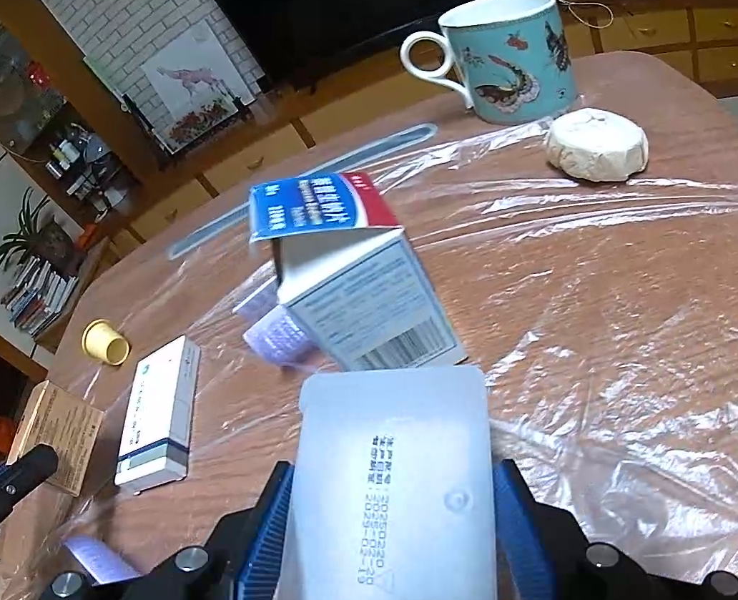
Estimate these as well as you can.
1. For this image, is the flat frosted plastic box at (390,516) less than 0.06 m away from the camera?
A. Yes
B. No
B
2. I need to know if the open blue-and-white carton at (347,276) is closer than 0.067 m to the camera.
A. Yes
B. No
B
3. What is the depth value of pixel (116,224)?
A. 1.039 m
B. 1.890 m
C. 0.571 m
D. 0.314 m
B
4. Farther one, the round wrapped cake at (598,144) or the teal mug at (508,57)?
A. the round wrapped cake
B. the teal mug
B
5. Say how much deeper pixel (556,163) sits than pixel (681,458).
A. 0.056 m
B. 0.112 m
B
